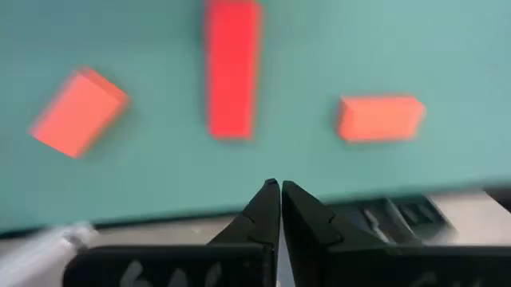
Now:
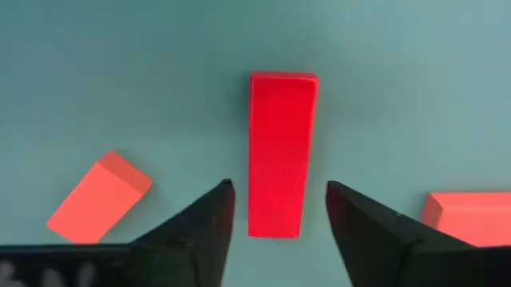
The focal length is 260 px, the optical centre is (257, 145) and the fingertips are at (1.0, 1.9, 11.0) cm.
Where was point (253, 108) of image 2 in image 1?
[211, 33]
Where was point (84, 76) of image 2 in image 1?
out of view
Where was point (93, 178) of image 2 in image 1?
[79, 90]
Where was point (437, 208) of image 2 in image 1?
[348, 110]
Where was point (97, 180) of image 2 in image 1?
[83, 91]
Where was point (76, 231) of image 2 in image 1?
[65, 141]
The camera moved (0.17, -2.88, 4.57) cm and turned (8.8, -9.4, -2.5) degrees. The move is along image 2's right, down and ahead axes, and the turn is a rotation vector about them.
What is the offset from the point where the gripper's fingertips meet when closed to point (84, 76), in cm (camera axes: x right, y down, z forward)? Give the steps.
In image 1: out of view, so can't triangulate
Estimated depth ≈ 12.0 cm
Right of the camera = (x − centre x) × depth ÷ focal length = (84 − 257) × 12.0 ÷ 260 = -8.0 cm
Down from the camera = (y − centre y) × depth ÷ focal length = (76 − 145) × 12.0 ÷ 260 = -3.2 cm
From the fingertips = (right, down, depth) − fingertips = (-8.0, -3.2, 12.0) − (1.0, 1.9, 11.0) = (-9.0, -5.1, 1.0) cm
Between the fingers? no
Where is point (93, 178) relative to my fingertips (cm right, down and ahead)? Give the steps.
In image 1: (79, 90)
Lens distortion: small
Corrected for the turn = (79, 90) rotated by (-8.8, 9.4, 2.5) degrees = (140, 128)
Parallax in y = 128 − 178 = -50 px
Pixels from centre = 128 − 145 = -17 px
Depth = (focal length × move down − pixels from centre × move ahead) ÷ parallax = (260 × (-2.88) − (-17) × 4.57) ÷ (-50) = (-748.8 − (-77.69)) ÷ (-50) = -671.11 ÷ (-50) = 13.4 cm
Right of the camera = (x − centre x) × depth ÷ focal length = (93 − 257) × 13.4 ÷ 260 = -8.5 cm
Down from the camera = (y − centre y) × depth ÷ focal length = (178 − 145) × 13.4 ÷ 260 = 1.7 cm
From the fingertips = (right, down, depth) − fingertips = (-8.5, 1.7, 13.4) − (1.0, 1.9, 11.0) = (-9.5, -0.2, 2.4) cm
Between the fingers? no
